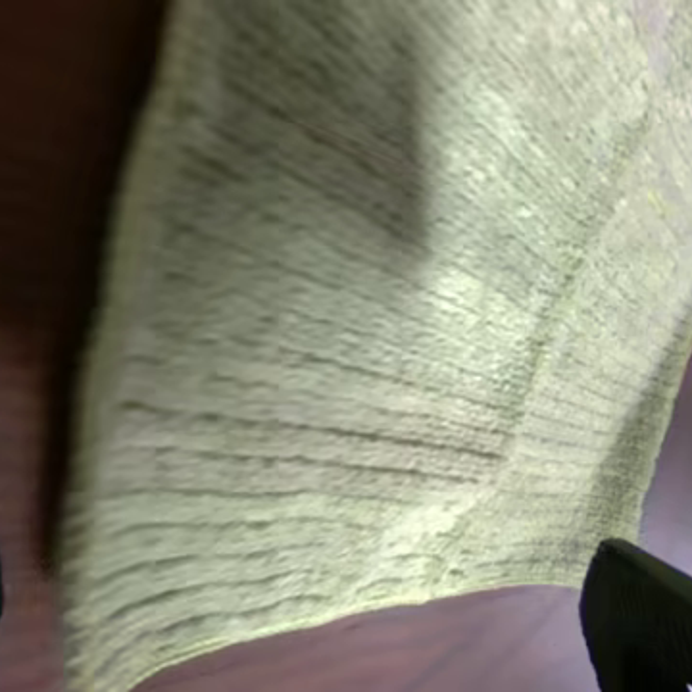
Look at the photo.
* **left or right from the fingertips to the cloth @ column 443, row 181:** right
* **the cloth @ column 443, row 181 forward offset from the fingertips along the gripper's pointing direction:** 7.2 cm
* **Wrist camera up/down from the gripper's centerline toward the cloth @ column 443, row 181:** up
